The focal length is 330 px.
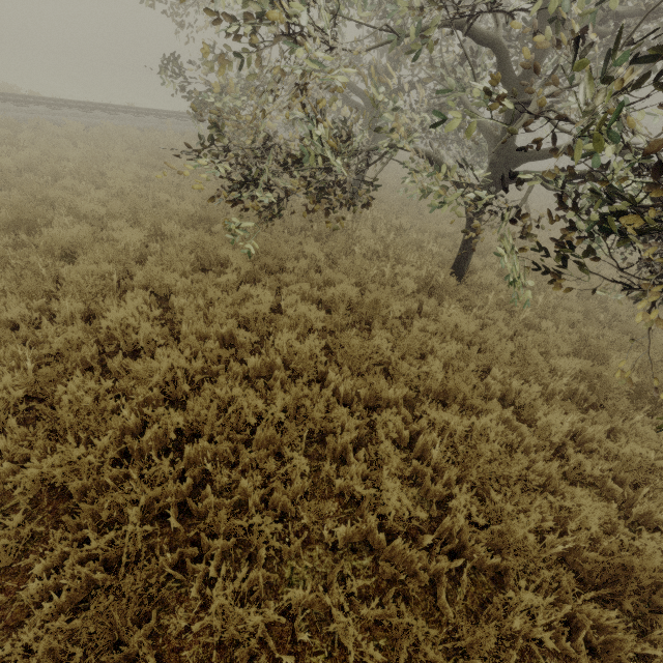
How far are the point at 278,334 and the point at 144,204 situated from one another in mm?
6307

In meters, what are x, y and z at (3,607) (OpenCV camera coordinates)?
(-2.52, 2.12, 2.55)

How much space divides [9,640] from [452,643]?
344 cm

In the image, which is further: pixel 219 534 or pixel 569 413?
pixel 569 413

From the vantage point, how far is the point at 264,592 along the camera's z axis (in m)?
2.91

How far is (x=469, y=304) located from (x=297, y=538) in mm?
6306

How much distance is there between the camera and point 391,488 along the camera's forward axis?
10.7 ft

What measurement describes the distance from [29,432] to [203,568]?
7.58 feet

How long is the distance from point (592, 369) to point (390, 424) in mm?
4087

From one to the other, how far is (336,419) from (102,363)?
3.37 metres

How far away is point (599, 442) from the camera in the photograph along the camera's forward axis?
15.7 feet

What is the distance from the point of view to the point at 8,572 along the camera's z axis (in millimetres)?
2715

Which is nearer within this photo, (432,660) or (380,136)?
(432,660)

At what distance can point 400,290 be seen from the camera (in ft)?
24.2

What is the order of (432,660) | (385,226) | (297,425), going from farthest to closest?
(385,226), (297,425), (432,660)

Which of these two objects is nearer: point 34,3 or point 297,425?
point 297,425

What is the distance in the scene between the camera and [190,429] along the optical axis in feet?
13.0

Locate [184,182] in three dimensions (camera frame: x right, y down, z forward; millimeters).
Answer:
(-4805, -4873, 10867)

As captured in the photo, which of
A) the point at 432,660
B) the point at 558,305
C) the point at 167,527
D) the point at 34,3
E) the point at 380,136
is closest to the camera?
the point at 432,660

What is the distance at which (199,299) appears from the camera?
5.61 metres

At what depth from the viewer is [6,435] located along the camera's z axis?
3602 mm

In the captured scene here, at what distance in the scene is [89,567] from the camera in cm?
271

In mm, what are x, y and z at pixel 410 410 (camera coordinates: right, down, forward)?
(1189, 1189, 4973)
